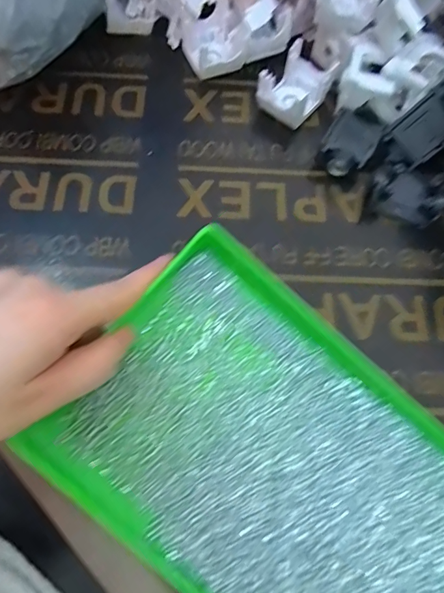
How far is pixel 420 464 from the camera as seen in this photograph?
0.257m

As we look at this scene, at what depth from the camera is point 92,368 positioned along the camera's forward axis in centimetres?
19.9

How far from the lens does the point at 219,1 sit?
0.379 m

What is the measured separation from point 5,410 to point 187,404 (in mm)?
96

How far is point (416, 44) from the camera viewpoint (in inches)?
13.59

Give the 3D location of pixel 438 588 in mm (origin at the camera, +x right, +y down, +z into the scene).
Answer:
(122, 165, 242)

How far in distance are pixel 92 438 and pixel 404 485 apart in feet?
0.594

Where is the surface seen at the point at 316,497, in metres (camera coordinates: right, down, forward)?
(0.053, 0.112, 0.239)

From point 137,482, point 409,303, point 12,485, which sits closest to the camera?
point 137,482

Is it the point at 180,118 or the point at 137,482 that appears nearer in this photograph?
the point at 137,482

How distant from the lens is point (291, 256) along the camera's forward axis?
0.336 metres

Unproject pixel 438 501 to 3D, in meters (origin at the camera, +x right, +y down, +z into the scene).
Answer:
(0.130, 0.123, 0.256)

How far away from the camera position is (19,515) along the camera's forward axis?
0.356 metres

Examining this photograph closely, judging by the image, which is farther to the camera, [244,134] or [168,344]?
[244,134]

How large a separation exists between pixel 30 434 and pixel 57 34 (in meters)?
0.299

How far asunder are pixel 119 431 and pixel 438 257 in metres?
0.275

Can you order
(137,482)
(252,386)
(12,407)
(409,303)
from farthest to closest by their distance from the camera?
(409,303) → (252,386) → (137,482) → (12,407)

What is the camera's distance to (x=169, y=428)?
9.31 inches

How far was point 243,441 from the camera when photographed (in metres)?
0.242

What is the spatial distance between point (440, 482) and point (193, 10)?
41.4cm

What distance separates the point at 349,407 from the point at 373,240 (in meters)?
0.157

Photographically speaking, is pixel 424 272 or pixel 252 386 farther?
pixel 424 272

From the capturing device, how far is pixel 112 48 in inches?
15.68
